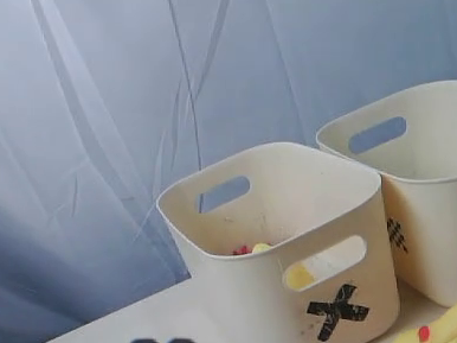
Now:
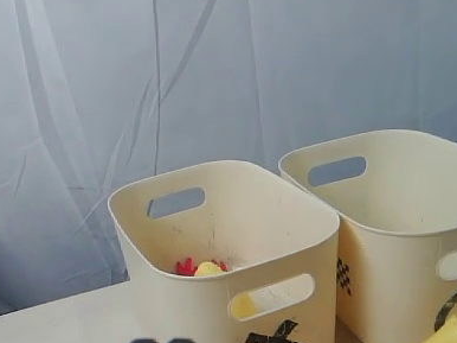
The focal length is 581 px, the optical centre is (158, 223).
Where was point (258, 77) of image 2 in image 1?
[284, 60]
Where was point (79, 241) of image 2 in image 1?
[140, 249]
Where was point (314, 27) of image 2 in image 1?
[331, 1]
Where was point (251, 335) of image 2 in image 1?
[311, 304]
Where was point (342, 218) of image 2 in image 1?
[384, 176]
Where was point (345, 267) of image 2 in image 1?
[396, 225]
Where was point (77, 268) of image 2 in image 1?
[142, 276]
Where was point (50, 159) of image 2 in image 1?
[99, 176]
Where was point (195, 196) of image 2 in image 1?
[241, 184]
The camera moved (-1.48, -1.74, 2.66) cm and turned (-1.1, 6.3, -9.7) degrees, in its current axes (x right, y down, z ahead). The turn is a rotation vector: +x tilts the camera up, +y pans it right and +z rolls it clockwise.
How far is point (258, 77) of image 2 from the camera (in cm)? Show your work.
In image 1: (284, 60)
Lens distortion: small
Without the rotation = (284, 60) rotated by (1.1, -6.3, 9.7) degrees = (245, 69)
Disparity in x = 245 - 258 = -13 px
Pixels from centre = 245 - 158 = 87 px
Depth = (focal length · move right - pixels from centre · move ahead) / disparity = (581 · (-1.48) - 87 · 2.66) / (-13) = (-859.88 - 231.42) / (-13) = -1091.3 / (-13) = 83.9 cm
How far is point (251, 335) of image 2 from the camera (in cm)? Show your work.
In image 1: (311, 304)
Lens distortion: small
Without the rotation = (311, 304) rotated by (1.1, -6.3, 9.7) degrees = (230, 310)
Disparity in y = 310 - 335 = -25 px
Pixels from centre = 310 - 223 = 87 px
Depth = (focal length · move down - pixels from centre · move ahead) / disparity = (581 · (-1.74) - 87 · 2.66) / (-25) = (-1010.94 - 231.42) / (-25) = -1242.36 / (-25) = 49.7 cm
